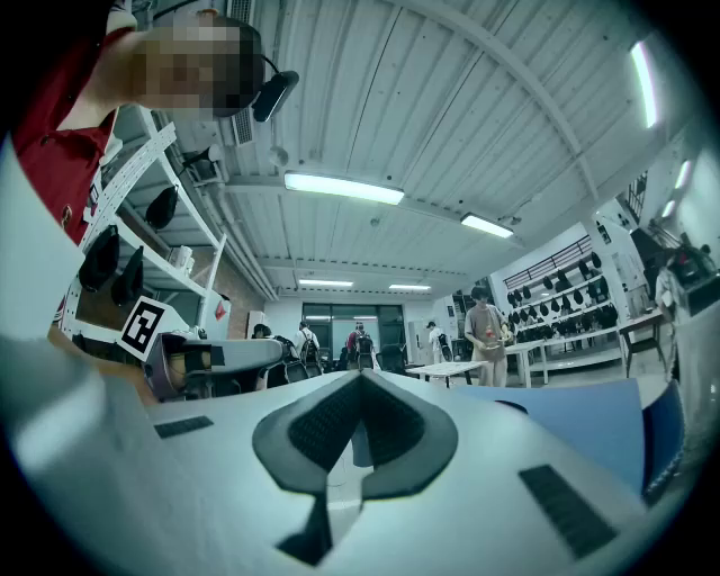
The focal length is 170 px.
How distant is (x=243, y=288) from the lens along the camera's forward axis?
326.4cm

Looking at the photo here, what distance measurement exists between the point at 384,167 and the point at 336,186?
2.254 feet

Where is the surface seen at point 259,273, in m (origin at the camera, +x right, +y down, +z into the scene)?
(-2.197, -0.262, 3.258)

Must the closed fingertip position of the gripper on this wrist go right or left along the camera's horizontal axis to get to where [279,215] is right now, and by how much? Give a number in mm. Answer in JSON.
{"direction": "left", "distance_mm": 1291}

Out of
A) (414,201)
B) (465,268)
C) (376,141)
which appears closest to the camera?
(376,141)

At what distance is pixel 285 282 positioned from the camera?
15.323 feet

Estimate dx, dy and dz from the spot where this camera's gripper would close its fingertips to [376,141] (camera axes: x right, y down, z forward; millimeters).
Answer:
(145, -1582, 1355)

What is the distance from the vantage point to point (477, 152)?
146.9cm

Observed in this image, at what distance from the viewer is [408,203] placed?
2163 mm

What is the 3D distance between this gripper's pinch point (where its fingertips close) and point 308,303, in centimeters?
549.4

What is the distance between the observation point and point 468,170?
67.80 inches

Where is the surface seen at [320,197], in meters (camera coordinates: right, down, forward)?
(-0.576, -1.190, 2.080)

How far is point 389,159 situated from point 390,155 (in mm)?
47

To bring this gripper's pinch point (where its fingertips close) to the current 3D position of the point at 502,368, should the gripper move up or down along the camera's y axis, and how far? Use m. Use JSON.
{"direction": "down", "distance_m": 0.970}

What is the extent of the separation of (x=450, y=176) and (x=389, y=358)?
2942mm

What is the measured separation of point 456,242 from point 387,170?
228.5 cm

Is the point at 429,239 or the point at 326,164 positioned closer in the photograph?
the point at 326,164

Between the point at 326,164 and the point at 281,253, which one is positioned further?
the point at 281,253

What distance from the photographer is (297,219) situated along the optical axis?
251.3 cm

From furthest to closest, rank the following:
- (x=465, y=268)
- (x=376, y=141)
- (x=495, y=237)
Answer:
(x=465, y=268) → (x=495, y=237) → (x=376, y=141)

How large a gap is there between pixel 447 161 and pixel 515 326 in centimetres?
348.7

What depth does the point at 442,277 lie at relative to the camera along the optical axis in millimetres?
4715

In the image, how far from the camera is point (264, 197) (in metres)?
2.008

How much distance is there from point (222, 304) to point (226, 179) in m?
1.390

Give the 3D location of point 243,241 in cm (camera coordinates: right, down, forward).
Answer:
(-182.6, -68.8, 223.3)

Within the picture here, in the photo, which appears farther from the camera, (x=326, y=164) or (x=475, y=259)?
(x=475, y=259)

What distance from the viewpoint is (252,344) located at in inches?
5.88
